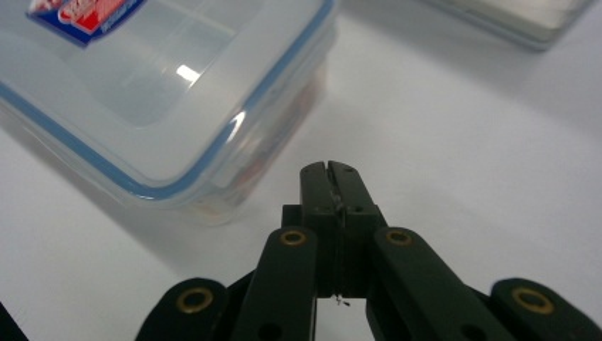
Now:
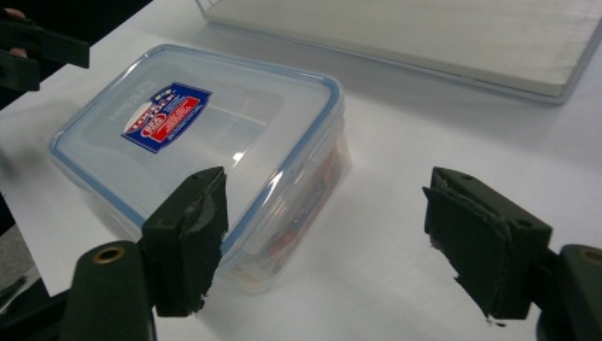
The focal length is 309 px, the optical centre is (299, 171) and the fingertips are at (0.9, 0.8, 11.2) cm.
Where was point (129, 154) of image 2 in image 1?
[43, 44]
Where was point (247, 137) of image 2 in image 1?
[209, 47]
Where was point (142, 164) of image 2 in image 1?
[65, 61]
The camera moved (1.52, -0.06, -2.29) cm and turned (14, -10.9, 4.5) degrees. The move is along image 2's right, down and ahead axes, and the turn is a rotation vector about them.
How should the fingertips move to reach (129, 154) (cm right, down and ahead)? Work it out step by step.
In image 1: (43, 44)
Lens distortion: small
With the camera's turn undone = (43, 44) rotated by (-14, 10.9, -4.5) degrees = (135, 150)
Shift in x = 135 - 129 = 6 px, too small to triangulate
Depth by eye: about 18.2 cm
Right of the camera = (x - centre x) * depth / focal length = (129 - 299) * 18.2 / 309 = -10.0 cm
Down from the camera = (y - centre y) * depth / focal length = (154 - 171) * 18.2 / 309 = -1.0 cm
From the fingertips = (right, down, depth) - fingertips = (-10.0, -1.0, 18.2) - (0.9, 0.8, 11.2) = (-10.9, -1.8, 7.0) cm
Would the fingertips close on that exact spot? no
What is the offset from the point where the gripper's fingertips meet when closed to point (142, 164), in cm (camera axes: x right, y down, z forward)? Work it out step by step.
In image 1: (65, 61)
Lens distortion: small
With the camera's turn undone = (65, 61) rotated by (-14, 10.9, -4.5) degrees = (151, 162)
Shift in x = 151 - 142 = 9 px, too small to triangulate
Depth by eye: about 17.4 cm
Right of the camera = (x - centre x) * depth / focal length = (142 - 299) * 17.4 / 309 = -8.8 cm
Down from the camera = (y - centre y) * depth / focal length = (164 - 171) * 17.4 / 309 = -0.4 cm
From the fingertips = (right, down, depth) - fingertips = (-8.8, -0.4, 17.4) - (0.9, 0.8, 11.2) = (-9.7, -1.2, 6.2) cm
Would the fingertips close on that exact spot? no
